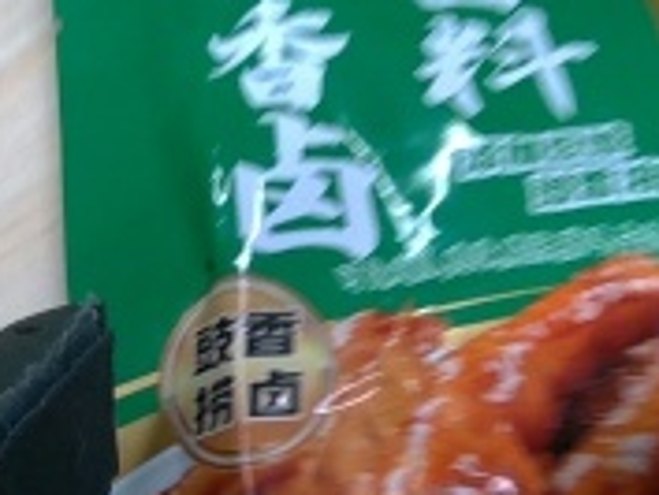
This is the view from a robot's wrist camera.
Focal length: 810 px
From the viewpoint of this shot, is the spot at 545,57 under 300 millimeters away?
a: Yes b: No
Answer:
a
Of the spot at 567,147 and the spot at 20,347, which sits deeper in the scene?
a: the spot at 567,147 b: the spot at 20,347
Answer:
a
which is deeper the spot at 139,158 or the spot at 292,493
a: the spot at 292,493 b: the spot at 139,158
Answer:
b
